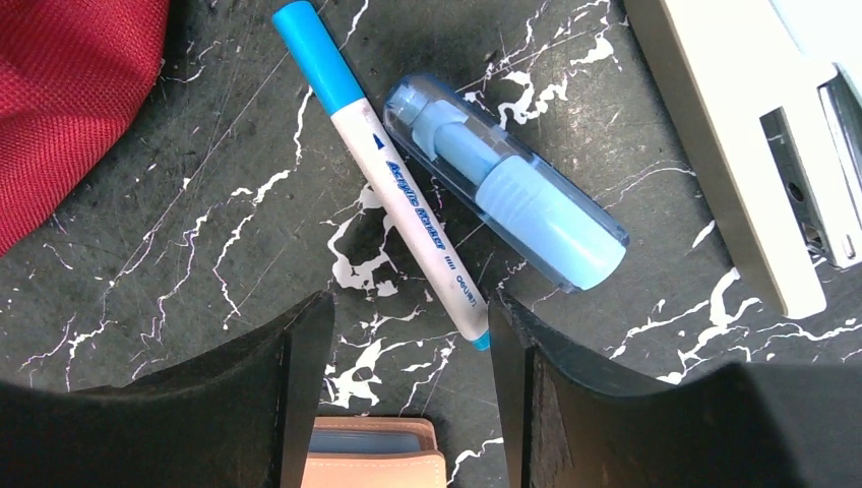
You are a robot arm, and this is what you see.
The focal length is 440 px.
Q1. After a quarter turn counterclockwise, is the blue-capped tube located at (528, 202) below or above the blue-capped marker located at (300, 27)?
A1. above

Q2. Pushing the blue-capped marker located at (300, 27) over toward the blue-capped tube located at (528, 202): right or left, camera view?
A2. right

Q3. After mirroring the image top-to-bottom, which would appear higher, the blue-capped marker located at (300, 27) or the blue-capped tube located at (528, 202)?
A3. the blue-capped tube

